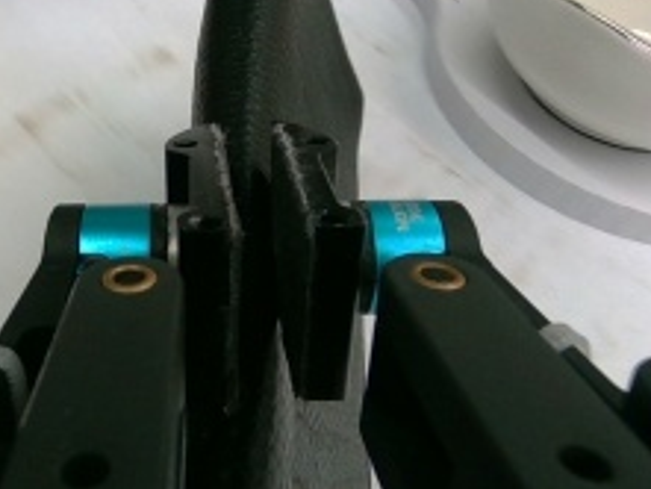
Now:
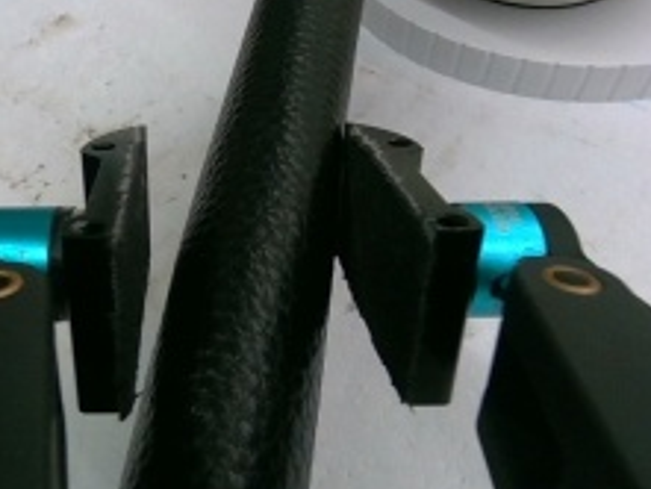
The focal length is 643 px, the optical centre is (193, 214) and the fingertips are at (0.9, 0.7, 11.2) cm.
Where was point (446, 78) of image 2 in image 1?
[522, 193]
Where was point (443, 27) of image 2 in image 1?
[531, 150]
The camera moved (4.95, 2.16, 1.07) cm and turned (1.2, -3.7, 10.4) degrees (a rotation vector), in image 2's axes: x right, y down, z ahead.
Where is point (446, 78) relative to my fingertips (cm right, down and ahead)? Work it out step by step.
In image 1: (522, 193)
Lens distortion: small
Corrected for the turn = (522, 193) rotated by (-1.2, 3.7, -10.4) degrees = (567, 141)
Parallax in x = 567 - 446 = 121 px
Pixels from centre = 567 - 193 = 374 px
Depth = (focal length · move right - pixels from centre · move ahead) / parallax = (643 · 4.95 - 374 · 1.07) / 121 = (3182.85 - 400.18) / 121 = 2782.67 / 121 = 23.0 cm
Right of the camera = (x - centre x) · depth / focal length = (446 - 193) · 23.0 / 643 = 9.0 cm
Down from the camera = (y - centre y) · depth / focal length = (78 - 214) · 23.0 / 643 = -4.9 cm
Offset = (right, down, depth) - fingertips = (9.0, -4.9, 23.0) - (0.9, 0.7, 11.2) = (8.1, -5.6, 11.8) cm
If I closed now, would that point be between the fingertips? no
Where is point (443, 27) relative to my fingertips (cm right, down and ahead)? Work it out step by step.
In image 1: (531, 150)
Lens distortion: small
Corrected for the turn = (531, 150) rotated by (-1.2, 3.7, -10.4) degrees = (568, 96)
Parallax in x = 568 - 443 = 125 px
Pixels from centre = 568 - 193 = 375 px
Depth = (focal length · move right - pixels from centre · move ahead) / parallax = (643 · 4.95 - 375 · 1.07) / 125 = (3182.85 - 401.25) / 125 = 2781.6 / 125 = 22.3 cm
Right of the camera = (x - centre x) · depth / focal length = (443 - 193) · 22.3 / 643 = 8.7 cm
Down from the camera = (y - centre y) · depth / focal length = (27 - 214) · 22.3 / 643 = -6.5 cm
Offset = (right, down, depth) - fingertips = (8.7, -6.5, 22.3) - (0.9, 0.7, 11.2) = (7.8, -7.2, 11.1) cm
If I closed now, would that point be between the fingertips? no
